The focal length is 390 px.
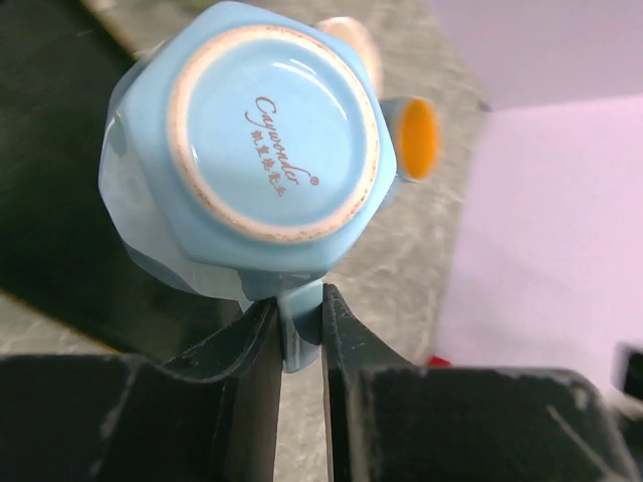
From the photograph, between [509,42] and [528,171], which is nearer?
[509,42]

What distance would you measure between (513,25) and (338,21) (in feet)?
1.328

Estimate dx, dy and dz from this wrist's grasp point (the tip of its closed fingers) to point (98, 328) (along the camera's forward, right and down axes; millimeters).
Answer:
(154, -166, 49)

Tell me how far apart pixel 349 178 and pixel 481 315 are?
70.5cm

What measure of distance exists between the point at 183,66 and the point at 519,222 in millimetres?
737

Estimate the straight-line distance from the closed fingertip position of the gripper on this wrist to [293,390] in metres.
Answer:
0.361

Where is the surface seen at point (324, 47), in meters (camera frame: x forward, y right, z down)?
(0.093, 0.001, -0.047)

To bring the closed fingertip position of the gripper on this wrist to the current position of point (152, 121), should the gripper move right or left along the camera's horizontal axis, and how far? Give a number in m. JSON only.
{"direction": "left", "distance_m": 0.029}

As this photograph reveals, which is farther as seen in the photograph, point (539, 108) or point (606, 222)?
point (539, 108)

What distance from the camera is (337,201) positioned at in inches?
3.62

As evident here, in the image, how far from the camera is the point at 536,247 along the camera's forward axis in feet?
2.239

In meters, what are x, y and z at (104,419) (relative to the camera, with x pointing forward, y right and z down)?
(0.032, -0.018, 0.014)

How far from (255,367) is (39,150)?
272mm

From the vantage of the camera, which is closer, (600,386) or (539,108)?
(600,386)

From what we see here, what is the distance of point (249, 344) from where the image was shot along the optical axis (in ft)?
0.282

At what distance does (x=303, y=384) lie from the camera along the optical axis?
0.484m

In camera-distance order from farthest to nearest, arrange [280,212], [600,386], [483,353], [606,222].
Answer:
[483,353], [606,222], [600,386], [280,212]

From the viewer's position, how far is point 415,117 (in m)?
0.409

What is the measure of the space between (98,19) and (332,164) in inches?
11.04

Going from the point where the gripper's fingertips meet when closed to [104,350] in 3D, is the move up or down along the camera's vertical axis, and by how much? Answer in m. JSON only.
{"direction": "down", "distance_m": 0.066}

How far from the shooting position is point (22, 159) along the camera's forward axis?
0.844 feet

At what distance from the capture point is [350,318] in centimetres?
10.4

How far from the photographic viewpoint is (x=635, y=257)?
23.21 inches

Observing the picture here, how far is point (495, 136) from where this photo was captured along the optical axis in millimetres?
772

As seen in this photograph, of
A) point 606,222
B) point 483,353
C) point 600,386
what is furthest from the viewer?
point 483,353

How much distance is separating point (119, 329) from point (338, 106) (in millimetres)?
294

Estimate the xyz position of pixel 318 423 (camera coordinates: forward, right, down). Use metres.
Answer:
(0.511, -0.002, 0.234)
